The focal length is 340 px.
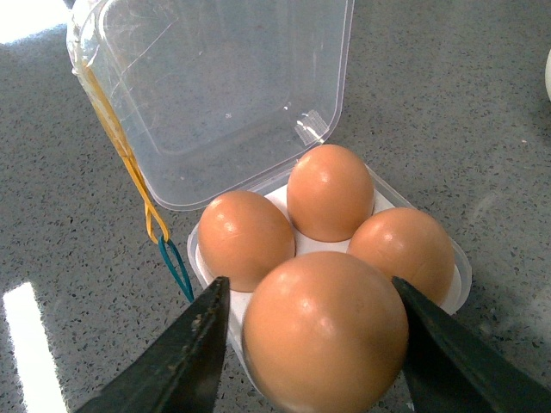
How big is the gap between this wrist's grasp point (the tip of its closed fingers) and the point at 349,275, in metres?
0.022

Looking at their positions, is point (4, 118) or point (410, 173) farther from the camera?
point (4, 118)

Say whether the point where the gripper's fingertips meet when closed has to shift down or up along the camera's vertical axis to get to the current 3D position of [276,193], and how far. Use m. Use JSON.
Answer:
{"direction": "up", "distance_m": 0.032}

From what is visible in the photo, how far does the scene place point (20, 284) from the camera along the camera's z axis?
0.203 m

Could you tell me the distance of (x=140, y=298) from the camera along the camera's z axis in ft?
0.614

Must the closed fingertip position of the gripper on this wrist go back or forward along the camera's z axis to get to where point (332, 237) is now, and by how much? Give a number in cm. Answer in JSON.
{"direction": "forward", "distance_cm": 5.5}

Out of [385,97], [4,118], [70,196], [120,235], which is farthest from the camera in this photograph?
[4,118]

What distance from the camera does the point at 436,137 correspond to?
9.54 inches

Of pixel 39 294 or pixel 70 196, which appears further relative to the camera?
pixel 70 196

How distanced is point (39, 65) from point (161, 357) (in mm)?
454

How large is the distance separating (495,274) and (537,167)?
0.295 ft

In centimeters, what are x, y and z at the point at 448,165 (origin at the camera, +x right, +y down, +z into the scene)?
(11.3, -3.0, 22.4)

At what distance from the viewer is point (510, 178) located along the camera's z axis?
211 mm

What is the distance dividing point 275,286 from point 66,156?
0.864 feet

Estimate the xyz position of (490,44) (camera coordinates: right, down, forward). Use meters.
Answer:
(0.196, -0.153, 0.311)

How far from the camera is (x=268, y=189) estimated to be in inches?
6.94

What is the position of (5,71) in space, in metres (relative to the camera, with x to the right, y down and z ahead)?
(-0.312, -0.160, 0.392)

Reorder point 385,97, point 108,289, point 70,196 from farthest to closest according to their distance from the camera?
point 385,97, point 70,196, point 108,289

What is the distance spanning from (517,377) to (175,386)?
6.3cm

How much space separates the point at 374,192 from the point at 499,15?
31.6cm

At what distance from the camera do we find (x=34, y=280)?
0.666ft

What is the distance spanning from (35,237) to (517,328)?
281 millimetres

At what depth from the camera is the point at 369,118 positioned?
265 mm

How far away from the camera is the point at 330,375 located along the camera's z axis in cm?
7.2

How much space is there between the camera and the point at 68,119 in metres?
0.311

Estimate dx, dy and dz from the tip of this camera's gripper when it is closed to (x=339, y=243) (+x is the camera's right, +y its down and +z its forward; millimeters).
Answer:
(21, -7, 56)

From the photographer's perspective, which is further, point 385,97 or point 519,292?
point 385,97
